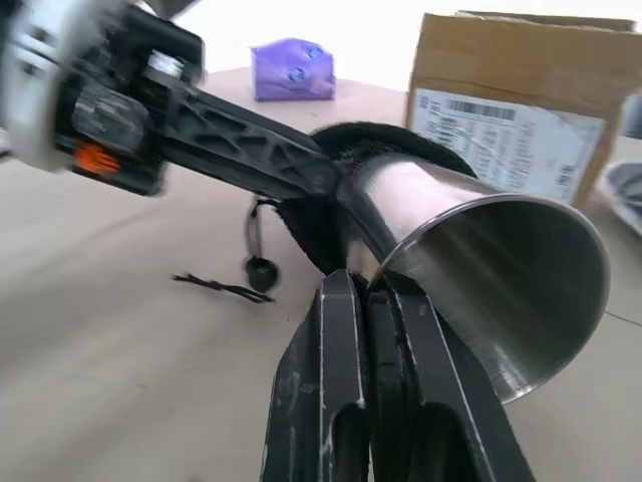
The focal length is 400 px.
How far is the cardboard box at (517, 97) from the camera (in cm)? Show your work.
Real span ≈ 13.2 cm
Edges: (412, 76), (620, 118)
Span in pixels = √((620 − 412)² + (118 − 76)²) = 212 px
Distance = focal length × real span / span in pixels = 400 × 13.2 / 212 = 24.9 cm
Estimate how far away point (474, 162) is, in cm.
28.9
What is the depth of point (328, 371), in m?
0.060
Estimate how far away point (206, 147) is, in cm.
13.2
